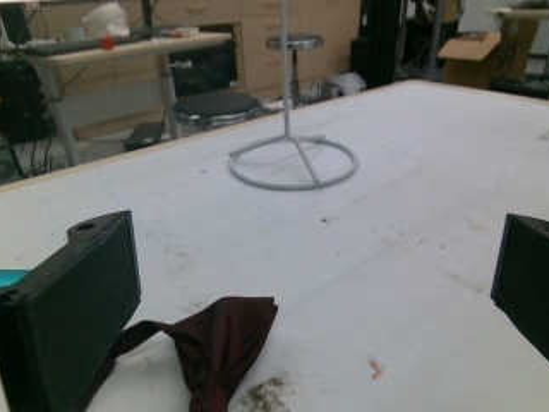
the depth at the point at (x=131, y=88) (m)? 1.895m
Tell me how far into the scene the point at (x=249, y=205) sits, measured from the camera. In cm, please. 32.8cm
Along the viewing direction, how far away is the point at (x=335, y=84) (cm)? 247.1cm
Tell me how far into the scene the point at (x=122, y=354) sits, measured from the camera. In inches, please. 7.6in
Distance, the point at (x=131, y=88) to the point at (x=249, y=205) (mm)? 1820mm
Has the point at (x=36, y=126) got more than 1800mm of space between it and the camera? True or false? True
